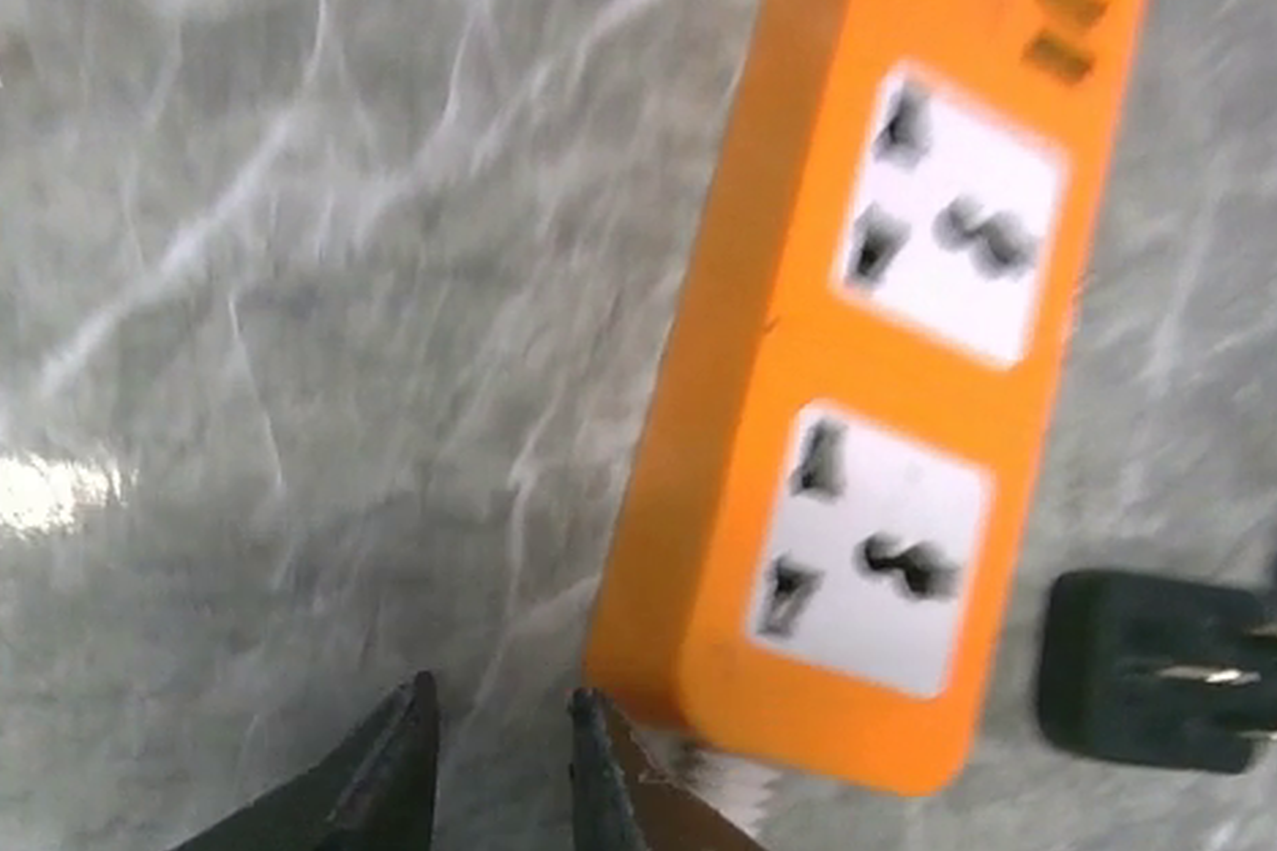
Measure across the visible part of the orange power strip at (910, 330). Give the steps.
Physical size ≈ 5.6 cm
Edges: (689, 278), (1058, 365)
Size in pixels = √((1058 - 689)² + (365 - 278)²) = 379 px
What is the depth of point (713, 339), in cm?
15.3
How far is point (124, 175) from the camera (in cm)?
14.1
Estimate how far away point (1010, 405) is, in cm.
15.4
